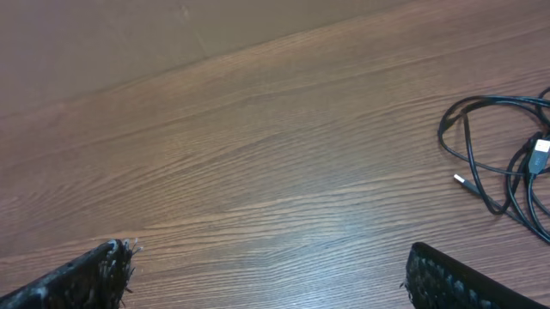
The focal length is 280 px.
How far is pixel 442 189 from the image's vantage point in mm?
374

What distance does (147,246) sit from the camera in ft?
1.413

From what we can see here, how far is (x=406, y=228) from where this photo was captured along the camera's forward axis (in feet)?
1.179

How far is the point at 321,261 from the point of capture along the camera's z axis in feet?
1.192

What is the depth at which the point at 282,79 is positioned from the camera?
55.0cm

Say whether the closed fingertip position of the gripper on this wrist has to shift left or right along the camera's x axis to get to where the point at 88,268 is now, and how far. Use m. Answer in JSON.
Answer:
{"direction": "left", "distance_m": 0.050}

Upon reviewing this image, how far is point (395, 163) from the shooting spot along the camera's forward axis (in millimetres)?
408

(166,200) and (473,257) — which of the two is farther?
(166,200)

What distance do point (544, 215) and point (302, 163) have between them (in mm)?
305

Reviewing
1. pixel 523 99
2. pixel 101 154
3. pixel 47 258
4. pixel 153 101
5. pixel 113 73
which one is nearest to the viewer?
pixel 523 99

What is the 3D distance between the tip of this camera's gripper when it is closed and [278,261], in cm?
30.2

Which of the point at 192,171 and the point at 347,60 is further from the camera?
the point at 347,60

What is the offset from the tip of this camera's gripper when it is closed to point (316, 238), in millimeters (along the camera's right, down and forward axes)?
(60, 81, 285)

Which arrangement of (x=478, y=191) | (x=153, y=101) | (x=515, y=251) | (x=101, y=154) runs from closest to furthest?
(x=515, y=251) → (x=478, y=191) → (x=101, y=154) → (x=153, y=101)

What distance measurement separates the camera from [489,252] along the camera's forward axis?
326 mm

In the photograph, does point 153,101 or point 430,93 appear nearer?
point 430,93

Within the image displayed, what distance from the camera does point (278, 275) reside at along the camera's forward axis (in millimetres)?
366

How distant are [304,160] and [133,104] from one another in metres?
0.416

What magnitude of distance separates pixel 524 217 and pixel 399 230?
0.468 feet

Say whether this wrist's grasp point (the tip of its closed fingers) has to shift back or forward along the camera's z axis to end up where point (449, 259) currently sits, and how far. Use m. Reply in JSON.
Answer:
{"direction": "back", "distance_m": 0.017}

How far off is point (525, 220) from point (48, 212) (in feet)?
2.433

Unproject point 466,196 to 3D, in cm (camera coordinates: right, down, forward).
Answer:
(25.4, 5.7, 36.2)

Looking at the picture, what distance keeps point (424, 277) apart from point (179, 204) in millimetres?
425

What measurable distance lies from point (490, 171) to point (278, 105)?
13.25 inches

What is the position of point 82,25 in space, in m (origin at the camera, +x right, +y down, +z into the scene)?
(-0.377, -0.254, 0.546)

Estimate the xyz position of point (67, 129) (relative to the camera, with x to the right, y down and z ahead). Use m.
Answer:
(-0.465, -0.055, 0.626)

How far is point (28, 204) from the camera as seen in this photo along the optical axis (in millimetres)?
533
